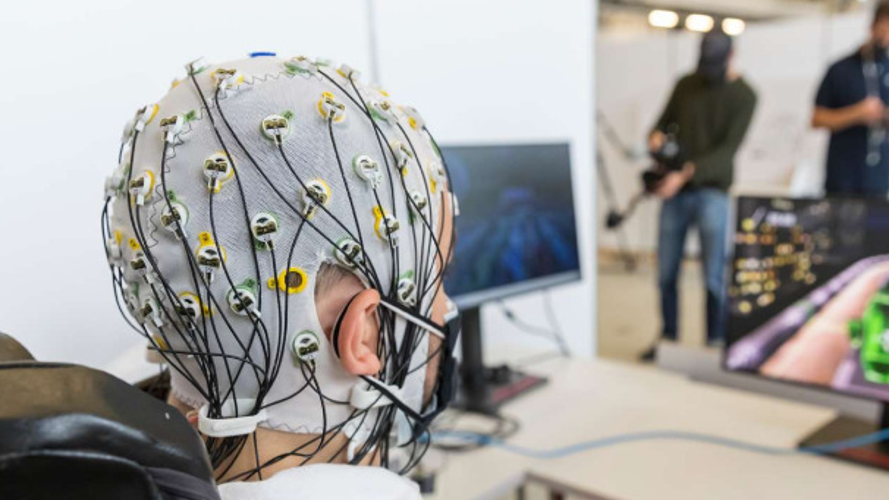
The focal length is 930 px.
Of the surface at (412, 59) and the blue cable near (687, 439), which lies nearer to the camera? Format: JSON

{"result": "blue cable near (687, 439)"}

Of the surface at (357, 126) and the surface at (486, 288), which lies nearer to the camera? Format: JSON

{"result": "surface at (357, 126)"}

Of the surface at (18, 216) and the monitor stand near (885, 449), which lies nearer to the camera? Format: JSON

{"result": "surface at (18, 216)"}

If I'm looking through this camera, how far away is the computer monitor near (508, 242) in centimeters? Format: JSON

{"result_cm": 163}

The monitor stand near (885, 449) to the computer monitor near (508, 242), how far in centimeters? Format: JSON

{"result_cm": 70}

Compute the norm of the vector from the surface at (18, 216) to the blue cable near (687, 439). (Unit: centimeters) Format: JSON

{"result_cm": 102}

